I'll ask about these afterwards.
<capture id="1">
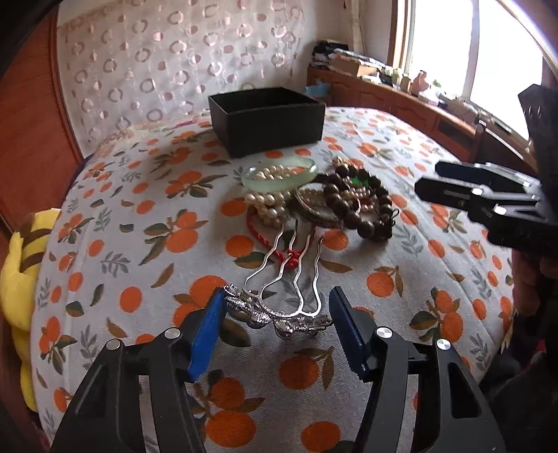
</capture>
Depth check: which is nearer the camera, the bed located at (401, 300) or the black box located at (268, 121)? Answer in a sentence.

The bed located at (401, 300) and the black box located at (268, 121) differ in depth, and the closer of them is the bed.

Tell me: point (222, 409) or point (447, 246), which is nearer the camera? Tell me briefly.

Depth-wise, of point (222, 409) and point (447, 246), the nearer is point (222, 409).

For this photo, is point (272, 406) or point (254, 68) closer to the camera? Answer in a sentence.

In the depth comparison of point (272, 406) and point (254, 68), the closer one is point (272, 406).

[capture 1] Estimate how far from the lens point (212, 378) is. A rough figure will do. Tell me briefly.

Point (212, 378) lies at roughly 10 cm from the camera.

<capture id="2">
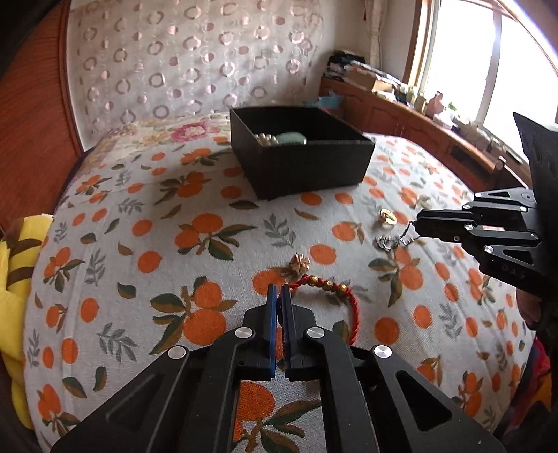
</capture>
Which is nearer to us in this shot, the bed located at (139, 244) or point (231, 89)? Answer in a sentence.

Between the bed located at (139, 244) and point (231, 89), the one more in the foreground is the bed located at (139, 244).

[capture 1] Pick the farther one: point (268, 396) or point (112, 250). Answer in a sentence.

Seen from the camera, of point (268, 396) and point (112, 250) the further one is point (112, 250).

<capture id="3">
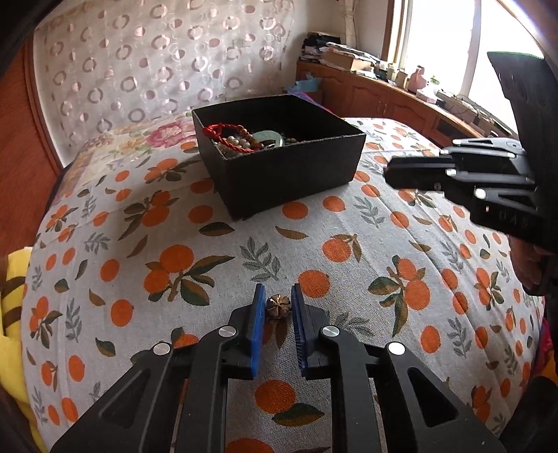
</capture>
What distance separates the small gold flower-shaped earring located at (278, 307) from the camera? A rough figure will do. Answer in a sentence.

Relative to the camera, the small gold flower-shaped earring located at (278, 307) sits at a depth of 12 cm.

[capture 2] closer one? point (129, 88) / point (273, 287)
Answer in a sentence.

Of the two, point (129, 88) and point (273, 287), the one nearest the camera is point (273, 287).

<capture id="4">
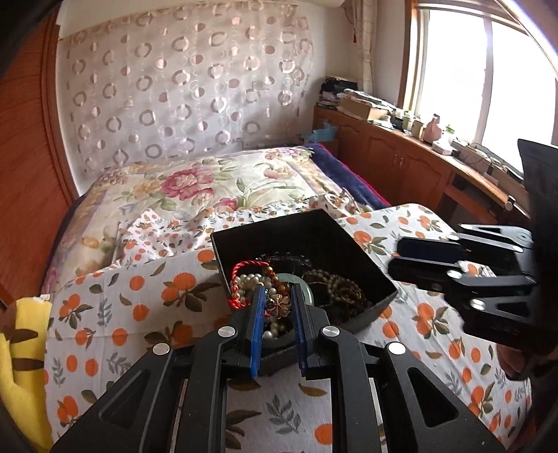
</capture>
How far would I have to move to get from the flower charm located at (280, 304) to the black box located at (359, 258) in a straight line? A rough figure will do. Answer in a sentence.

The Euclidean distance from the flower charm located at (280, 304) to the black box located at (359, 258) measures 9 cm.

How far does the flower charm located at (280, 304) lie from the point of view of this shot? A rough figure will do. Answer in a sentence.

The distance from the camera to the flower charm located at (280, 304) is 17 cm.

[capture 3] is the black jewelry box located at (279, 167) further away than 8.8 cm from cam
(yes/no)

yes

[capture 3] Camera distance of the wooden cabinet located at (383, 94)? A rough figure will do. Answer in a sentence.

The wooden cabinet located at (383, 94) has a depth from the camera of 108 cm.

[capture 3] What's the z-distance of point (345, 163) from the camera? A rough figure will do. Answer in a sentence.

Relative to the camera, point (345, 163) sits at a depth of 18 cm.

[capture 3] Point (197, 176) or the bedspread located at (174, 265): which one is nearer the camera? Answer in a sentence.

Weighing point (197, 176) against the bedspread located at (174, 265) for camera distance, the nearer is the bedspread located at (174, 265).

